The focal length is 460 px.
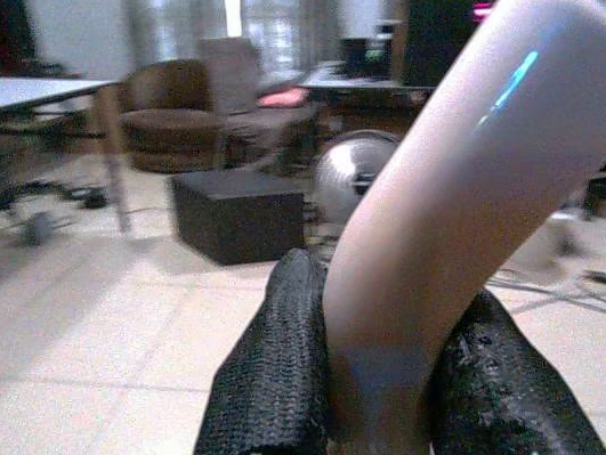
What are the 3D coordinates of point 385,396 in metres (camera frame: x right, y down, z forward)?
(0.012, 0.025, 0.068)

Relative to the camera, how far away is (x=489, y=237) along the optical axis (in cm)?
6.1

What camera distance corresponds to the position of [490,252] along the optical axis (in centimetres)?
6.3

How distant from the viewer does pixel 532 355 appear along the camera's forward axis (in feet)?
0.209

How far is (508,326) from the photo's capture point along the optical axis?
68mm

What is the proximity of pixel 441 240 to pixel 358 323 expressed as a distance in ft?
0.055

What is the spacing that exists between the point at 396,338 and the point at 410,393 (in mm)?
10

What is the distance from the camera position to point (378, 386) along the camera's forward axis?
0.223 feet

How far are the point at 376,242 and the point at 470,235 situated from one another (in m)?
0.013

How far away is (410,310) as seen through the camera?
0.208ft

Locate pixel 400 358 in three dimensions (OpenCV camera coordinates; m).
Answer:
(0.014, 0.019, 0.066)

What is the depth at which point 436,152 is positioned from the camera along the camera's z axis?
6.1 cm

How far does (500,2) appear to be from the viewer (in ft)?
0.212

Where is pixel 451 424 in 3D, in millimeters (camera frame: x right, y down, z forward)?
(20, 26, 60)

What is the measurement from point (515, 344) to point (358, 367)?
0.022 metres

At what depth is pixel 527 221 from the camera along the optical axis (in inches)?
2.48

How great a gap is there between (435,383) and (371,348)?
0.036 ft

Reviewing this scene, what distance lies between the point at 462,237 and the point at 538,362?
0.022 m
